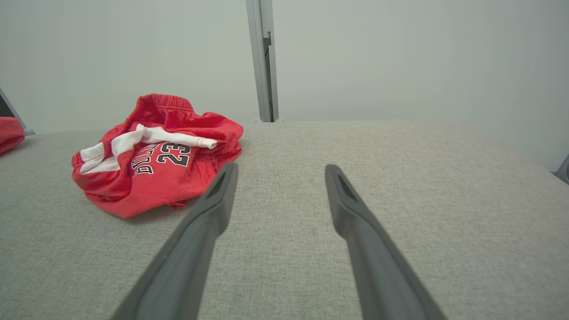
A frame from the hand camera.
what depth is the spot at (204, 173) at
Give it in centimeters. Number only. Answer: 24.4
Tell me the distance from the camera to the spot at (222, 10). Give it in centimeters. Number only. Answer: 56.9
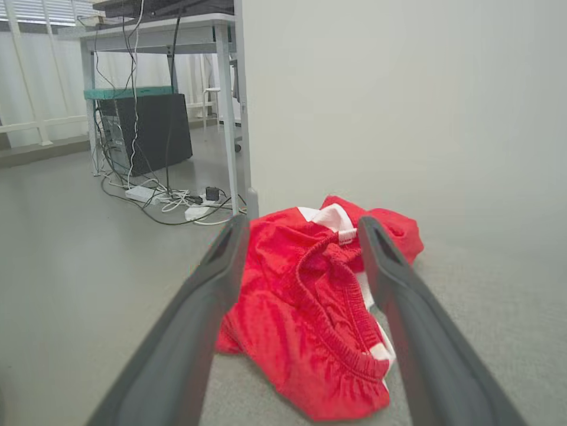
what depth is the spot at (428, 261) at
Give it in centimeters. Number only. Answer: 35.9
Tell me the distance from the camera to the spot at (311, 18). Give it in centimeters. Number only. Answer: 67.2
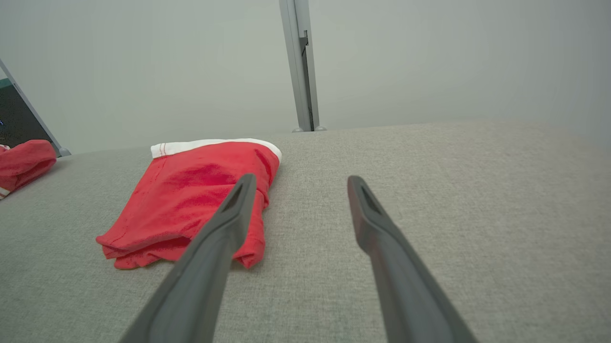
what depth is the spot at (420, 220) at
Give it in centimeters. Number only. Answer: 20.6
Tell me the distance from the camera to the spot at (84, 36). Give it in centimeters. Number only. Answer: 63.2
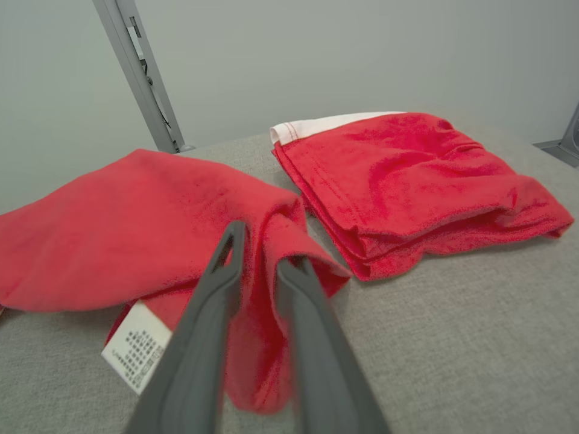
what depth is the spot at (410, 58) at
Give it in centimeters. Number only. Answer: 62.1
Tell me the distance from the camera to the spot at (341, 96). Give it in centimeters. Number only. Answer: 64.6
